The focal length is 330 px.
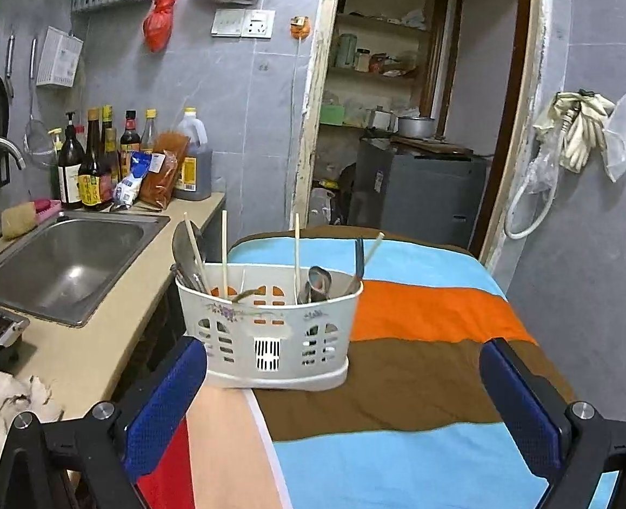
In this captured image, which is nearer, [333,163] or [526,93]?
[526,93]

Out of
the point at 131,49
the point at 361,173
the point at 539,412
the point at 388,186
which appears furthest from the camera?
the point at 361,173

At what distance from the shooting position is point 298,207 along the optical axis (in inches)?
39.83

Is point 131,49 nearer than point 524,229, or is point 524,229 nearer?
point 131,49

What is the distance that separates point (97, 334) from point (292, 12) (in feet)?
2.896

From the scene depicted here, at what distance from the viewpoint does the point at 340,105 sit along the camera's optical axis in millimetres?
2098

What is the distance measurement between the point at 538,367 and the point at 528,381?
440 mm

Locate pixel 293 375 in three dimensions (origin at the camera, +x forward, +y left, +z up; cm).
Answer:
(34.6, 2.3, -13.1)

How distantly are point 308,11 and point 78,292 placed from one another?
0.945 m

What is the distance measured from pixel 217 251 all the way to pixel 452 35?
1.921 m

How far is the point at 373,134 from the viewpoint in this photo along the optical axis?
199.1cm

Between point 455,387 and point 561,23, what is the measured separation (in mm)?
1220

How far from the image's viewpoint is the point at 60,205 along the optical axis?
0.723 metres

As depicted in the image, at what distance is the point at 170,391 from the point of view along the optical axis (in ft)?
0.285

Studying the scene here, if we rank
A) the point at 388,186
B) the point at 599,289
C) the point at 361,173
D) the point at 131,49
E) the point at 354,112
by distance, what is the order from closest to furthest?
the point at 599,289 → the point at 131,49 → the point at 388,186 → the point at 361,173 → the point at 354,112

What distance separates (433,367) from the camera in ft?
1.300

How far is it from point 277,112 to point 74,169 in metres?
0.588

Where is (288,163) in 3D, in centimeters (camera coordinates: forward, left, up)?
(94.5, 7.3, 26.5)

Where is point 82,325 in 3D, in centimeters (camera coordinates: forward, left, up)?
(38.5, 33.1, -10.3)

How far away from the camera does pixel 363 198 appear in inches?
65.12

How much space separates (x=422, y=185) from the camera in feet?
4.439

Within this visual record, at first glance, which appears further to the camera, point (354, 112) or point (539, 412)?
point (354, 112)

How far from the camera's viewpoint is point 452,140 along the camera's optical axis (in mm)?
1784
